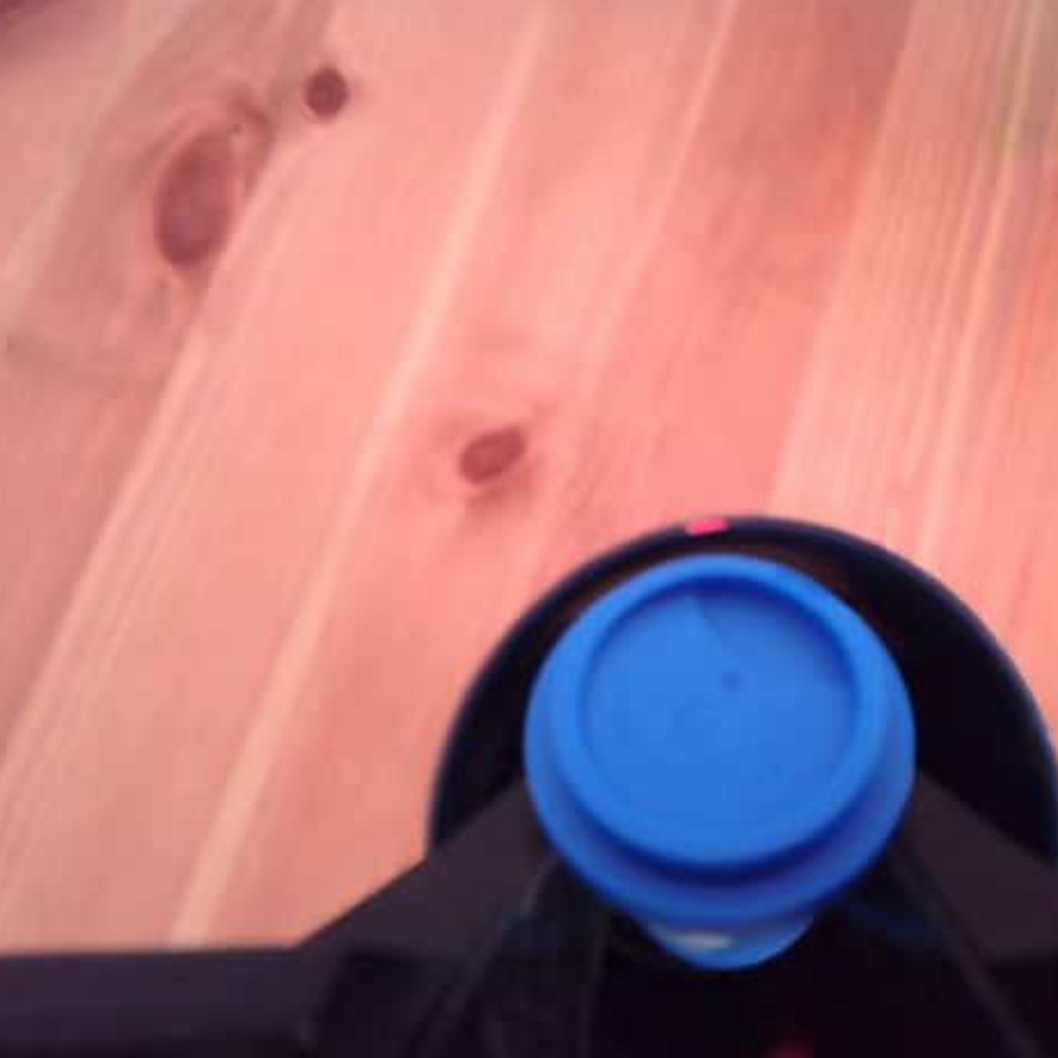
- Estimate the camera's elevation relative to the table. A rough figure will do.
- 231 mm
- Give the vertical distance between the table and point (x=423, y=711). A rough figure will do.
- 0 mm
